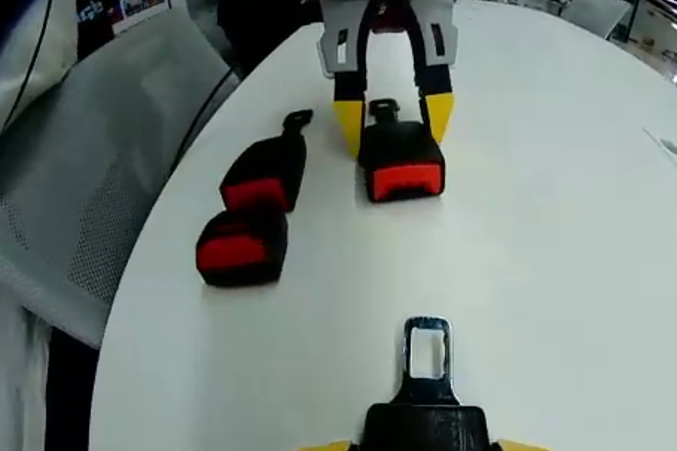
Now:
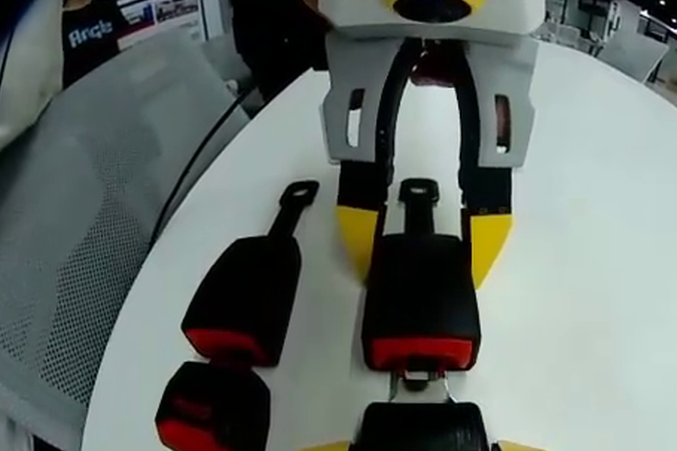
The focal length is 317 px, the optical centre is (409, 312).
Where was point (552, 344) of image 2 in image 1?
[501, 192]
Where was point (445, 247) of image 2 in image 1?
[411, 128]
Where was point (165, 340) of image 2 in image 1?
[195, 223]
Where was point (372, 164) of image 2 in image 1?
[356, 73]
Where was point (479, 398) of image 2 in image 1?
[446, 220]
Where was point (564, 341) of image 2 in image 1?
[511, 191]
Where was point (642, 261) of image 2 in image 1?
[582, 152]
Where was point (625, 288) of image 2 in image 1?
[565, 166]
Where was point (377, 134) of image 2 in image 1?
[357, 56]
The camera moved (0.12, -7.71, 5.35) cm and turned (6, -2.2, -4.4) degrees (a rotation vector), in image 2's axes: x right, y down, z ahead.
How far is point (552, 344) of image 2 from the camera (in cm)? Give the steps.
Same point in image 1: (501, 192)
Lens distortion: too large to triangulate
Estimated depth ≈ 16.4 cm
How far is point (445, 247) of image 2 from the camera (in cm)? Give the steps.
Same point in image 1: (411, 128)
Lens distortion: too large to triangulate
Estimated depth ≈ 15.9 cm
